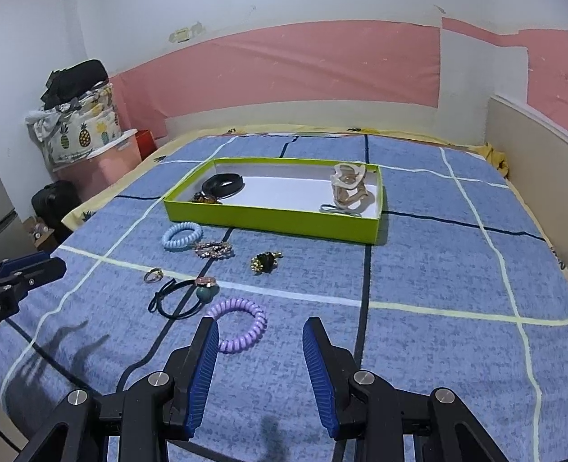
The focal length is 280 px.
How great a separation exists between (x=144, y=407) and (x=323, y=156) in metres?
0.496

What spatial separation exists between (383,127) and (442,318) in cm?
141.8

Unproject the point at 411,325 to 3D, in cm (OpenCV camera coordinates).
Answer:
(10.9, 7.6, 20.5)

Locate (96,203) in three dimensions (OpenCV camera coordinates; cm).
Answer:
(-84.6, -14.7, 105.4)

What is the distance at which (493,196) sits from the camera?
372 mm

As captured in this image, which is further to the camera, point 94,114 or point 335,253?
point 94,114

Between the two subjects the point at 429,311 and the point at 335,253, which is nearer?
the point at 429,311

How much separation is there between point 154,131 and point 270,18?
1.158m

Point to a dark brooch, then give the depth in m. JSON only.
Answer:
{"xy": [266, 262], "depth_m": 0.269}

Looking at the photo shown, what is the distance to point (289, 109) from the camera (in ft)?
4.915

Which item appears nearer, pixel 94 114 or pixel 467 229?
pixel 467 229

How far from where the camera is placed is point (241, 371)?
18.4cm

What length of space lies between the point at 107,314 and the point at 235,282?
14.0 cm

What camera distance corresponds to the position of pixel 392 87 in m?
1.248

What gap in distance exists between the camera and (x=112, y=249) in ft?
1.070

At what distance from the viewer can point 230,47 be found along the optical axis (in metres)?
1.339

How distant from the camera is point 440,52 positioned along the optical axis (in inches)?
40.66

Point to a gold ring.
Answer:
[153,275]

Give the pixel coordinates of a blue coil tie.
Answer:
[182, 235]

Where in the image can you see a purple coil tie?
(239, 324)

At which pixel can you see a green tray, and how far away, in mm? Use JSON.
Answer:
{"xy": [270, 221], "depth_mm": 316}

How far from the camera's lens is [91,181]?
1293 millimetres
